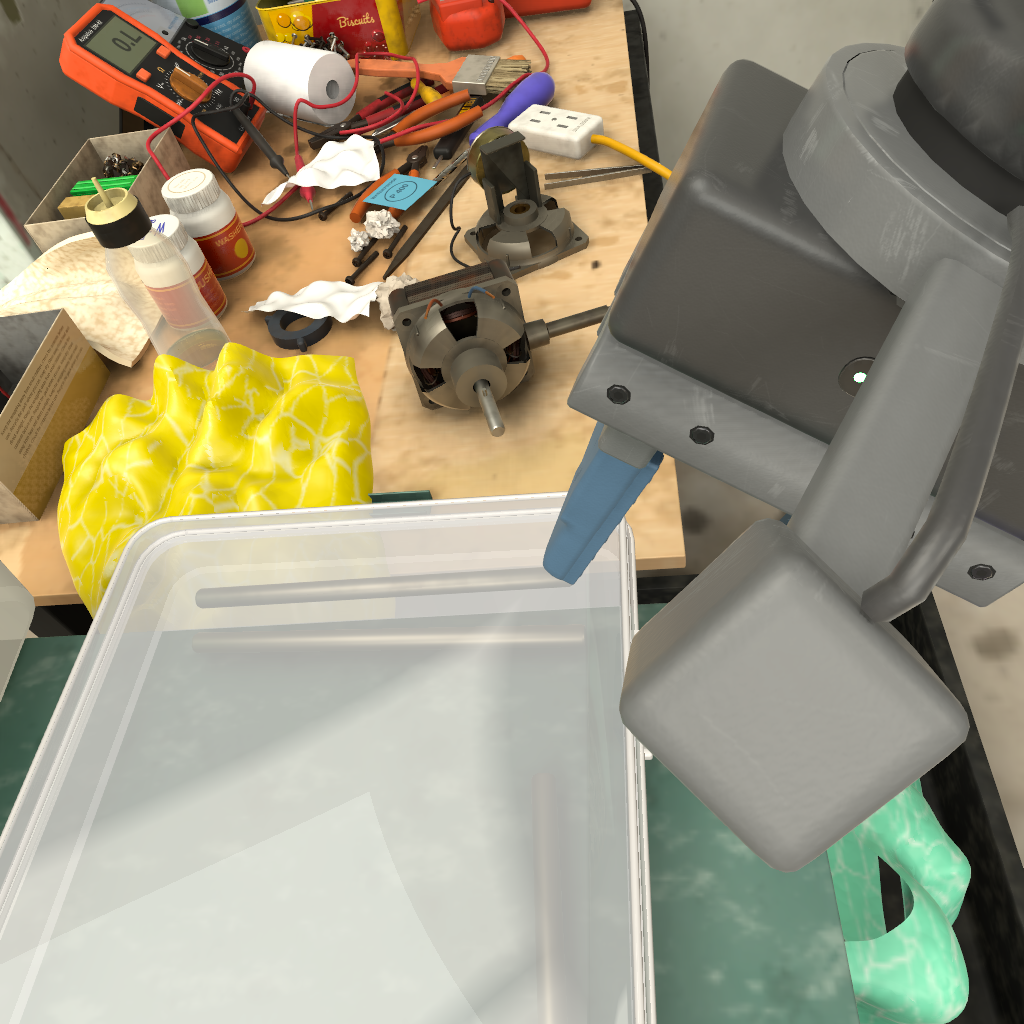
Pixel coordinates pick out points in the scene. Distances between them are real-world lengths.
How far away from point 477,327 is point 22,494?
0.955 ft

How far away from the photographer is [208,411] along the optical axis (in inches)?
18.19

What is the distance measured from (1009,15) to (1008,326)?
0.06m

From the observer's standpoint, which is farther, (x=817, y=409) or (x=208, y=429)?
(x=208, y=429)

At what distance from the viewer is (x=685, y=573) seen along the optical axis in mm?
778

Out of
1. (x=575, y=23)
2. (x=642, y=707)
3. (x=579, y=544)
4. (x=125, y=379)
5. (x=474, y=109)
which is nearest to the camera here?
(x=642, y=707)

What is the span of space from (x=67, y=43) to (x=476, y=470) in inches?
20.96

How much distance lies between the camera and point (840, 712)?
7.3 cm

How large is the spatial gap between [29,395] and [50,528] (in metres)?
0.08

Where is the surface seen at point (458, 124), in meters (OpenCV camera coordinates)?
(-0.045, -0.327, 0.690)

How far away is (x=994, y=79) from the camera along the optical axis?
0.353ft

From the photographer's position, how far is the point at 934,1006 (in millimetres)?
422

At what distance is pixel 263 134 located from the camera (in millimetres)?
786

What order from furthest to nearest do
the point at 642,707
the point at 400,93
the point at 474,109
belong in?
1. the point at 400,93
2. the point at 474,109
3. the point at 642,707

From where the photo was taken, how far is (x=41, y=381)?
20.23 inches

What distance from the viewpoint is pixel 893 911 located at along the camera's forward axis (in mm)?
573

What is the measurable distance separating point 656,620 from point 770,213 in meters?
0.07

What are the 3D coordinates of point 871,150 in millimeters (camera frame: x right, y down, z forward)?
(51, -51, 116)

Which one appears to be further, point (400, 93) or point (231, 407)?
point (400, 93)

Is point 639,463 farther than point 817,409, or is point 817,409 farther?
point 639,463

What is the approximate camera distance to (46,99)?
2.800 ft

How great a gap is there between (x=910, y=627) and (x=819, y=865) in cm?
47.1

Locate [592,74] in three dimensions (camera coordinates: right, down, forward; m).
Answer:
(0.074, -0.400, 0.749)
